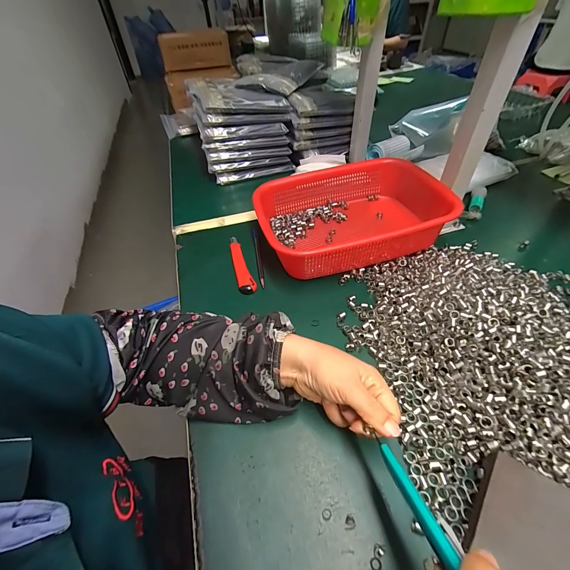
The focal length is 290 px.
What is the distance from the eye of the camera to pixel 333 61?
1.589 m

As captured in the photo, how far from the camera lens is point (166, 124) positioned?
1.075m

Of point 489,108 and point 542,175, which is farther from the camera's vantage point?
point 542,175

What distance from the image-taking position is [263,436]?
28.6 cm

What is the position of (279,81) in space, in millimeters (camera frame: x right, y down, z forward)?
(-12, -461, 656)

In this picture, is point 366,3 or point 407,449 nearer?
point 407,449

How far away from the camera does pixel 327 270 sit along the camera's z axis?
1.382ft

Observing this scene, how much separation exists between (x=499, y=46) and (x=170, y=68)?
4.556 feet

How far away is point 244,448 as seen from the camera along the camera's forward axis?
0.280 m

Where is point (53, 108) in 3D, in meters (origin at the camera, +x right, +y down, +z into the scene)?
(-0.890, -0.678, 1.113)

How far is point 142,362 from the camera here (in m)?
0.288

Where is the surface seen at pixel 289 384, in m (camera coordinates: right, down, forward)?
(0.005, 0.096, 0.280)

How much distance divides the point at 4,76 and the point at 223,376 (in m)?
1.233

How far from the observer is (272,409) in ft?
0.893

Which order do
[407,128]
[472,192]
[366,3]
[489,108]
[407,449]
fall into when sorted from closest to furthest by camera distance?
1. [407,449]
2. [489,108]
3. [366,3]
4. [472,192]
5. [407,128]

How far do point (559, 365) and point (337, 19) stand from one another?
59.3 cm

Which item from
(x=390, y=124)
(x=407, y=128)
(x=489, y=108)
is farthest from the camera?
(x=390, y=124)

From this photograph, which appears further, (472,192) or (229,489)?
(472,192)

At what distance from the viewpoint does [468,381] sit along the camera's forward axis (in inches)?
11.56

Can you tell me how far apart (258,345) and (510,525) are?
0.744 ft

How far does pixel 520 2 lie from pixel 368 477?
1.528 ft

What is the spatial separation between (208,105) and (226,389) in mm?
567

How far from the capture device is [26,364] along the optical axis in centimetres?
19.7
